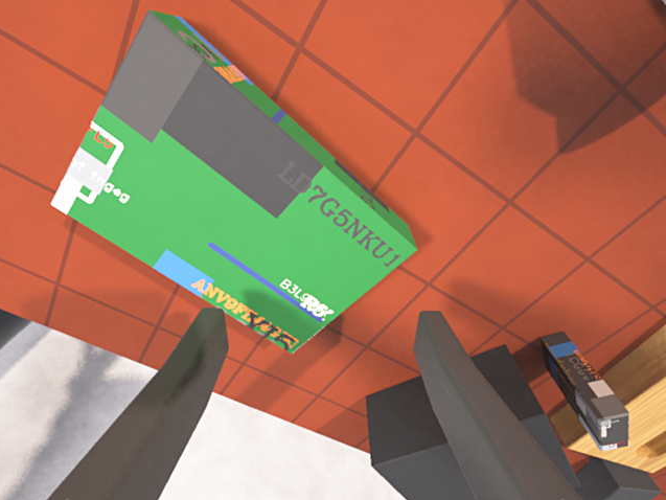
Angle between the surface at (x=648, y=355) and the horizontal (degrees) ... 90
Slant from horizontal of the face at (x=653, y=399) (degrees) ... 0
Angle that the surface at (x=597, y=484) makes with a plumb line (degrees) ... 0
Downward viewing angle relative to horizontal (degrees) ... 60
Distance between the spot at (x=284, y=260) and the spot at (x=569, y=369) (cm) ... 15.9
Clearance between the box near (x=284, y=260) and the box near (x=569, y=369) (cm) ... 11.3
